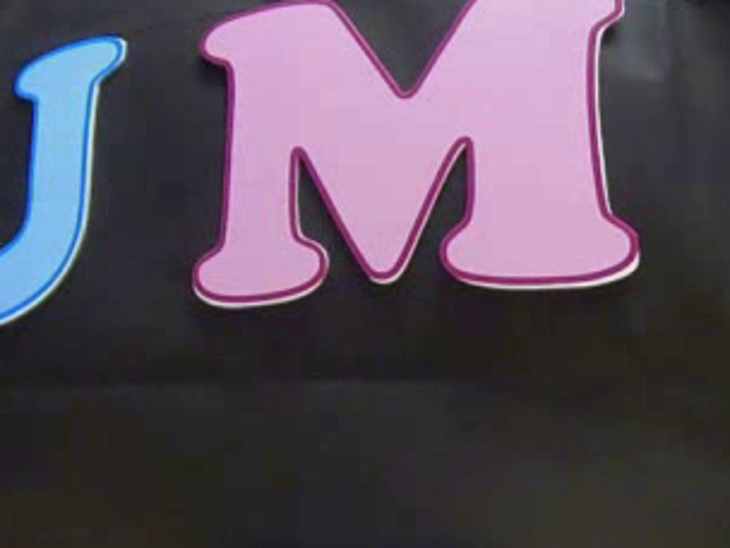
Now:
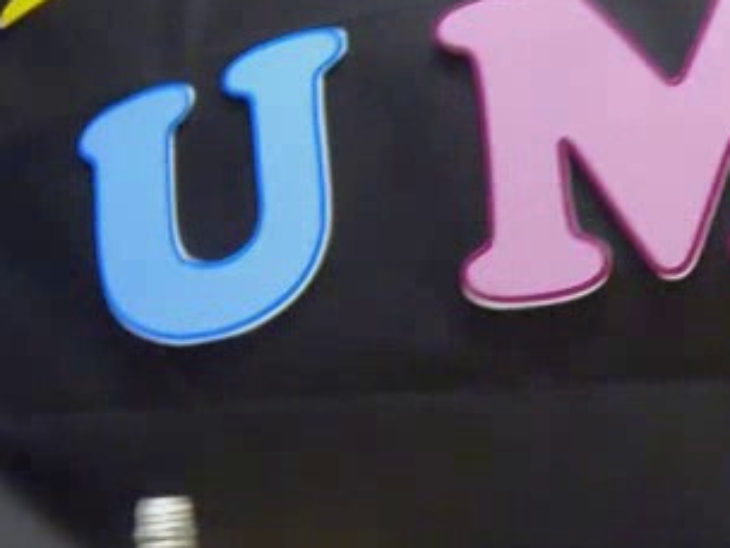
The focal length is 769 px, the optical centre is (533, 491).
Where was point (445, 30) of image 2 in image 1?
[211, 42]
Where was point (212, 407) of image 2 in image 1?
out of view
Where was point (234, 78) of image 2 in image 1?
[25, 81]
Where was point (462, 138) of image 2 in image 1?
[210, 145]
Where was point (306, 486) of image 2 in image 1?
[52, 474]
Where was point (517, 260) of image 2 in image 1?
[243, 262]
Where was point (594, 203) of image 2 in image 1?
[318, 208]
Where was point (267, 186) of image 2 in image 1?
[37, 185]
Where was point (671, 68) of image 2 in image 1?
[405, 81]
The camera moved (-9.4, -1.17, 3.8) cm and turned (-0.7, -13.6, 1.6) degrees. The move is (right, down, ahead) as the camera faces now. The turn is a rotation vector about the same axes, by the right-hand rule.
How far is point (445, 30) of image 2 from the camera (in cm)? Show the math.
Same point in image 1: (211, 42)
Lens distortion: too large to triangulate
Depth ~ 55.8 cm
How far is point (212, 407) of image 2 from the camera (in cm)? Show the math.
Same point in image 1: out of view, so can't triangulate
Depth ~ 72.0 cm
